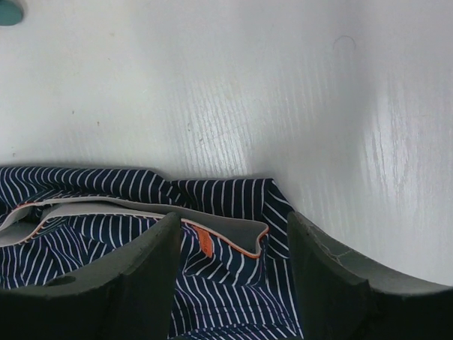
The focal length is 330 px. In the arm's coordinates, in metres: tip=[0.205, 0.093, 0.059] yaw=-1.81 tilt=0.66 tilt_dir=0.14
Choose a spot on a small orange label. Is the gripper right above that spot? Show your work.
Small orange label: pixel (203, 234)
Spot straight below the gripper: (255, 188)
Error right in the picture: about -0.028 m
Error up in the picture: about -0.026 m
Picture right, in the arm's axes = (cos(yaw), sin(yaw)) = (cos(-1.81), sin(-1.81)) = (-0.237, -0.972)
Picture up, in the arm's axes = (-sin(yaw), cos(yaw)) = (0.972, -0.237)
Move = error right * picture right + error up * picture up = -0.028 * (-0.237, -0.972) + (-0.026) * (0.972, -0.237) = (-0.019, 0.033) m
Target = tip + move = (0.205, 0.093) + (-0.019, 0.033) = (0.186, 0.126) m
Length of the move = sqrt((-0.019)^2 + 0.033^2) = 0.038 m
Lined up (within 0.02 m)? 0.038 >= 0.02, so no
